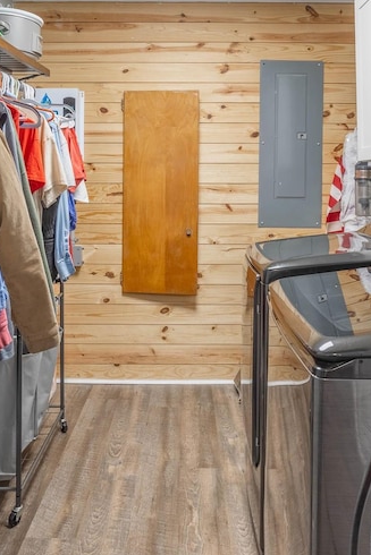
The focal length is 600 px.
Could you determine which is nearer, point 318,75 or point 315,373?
point 315,373

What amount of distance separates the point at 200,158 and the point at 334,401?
2.65 meters

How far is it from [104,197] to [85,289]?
0.57 m

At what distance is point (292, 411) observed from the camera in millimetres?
1309

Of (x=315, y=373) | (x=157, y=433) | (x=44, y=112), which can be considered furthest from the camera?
(x=157, y=433)

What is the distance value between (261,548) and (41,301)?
3.26 ft

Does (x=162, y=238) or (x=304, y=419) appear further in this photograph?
(x=162, y=238)

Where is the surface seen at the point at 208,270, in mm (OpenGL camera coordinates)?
(138, 57, -3679)

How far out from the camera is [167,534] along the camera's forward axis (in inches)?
90.4

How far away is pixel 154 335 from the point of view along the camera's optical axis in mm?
3749

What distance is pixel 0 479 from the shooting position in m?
2.56

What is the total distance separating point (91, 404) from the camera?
345 centimetres

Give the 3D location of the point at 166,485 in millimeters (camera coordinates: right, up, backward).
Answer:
(-79, -830, -2603)

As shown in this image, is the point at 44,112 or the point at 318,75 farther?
the point at 318,75

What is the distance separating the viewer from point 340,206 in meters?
3.15

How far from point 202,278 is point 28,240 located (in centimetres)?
193

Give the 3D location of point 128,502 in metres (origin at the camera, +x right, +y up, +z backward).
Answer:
(-0.22, -0.85, -2.48)

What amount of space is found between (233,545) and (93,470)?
0.74 meters

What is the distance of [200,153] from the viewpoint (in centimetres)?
356

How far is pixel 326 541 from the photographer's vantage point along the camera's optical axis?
1140 millimetres

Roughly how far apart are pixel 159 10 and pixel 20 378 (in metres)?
2.32

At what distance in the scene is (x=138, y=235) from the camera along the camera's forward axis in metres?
3.63

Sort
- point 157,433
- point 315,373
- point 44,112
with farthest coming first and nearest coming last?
point 157,433
point 44,112
point 315,373
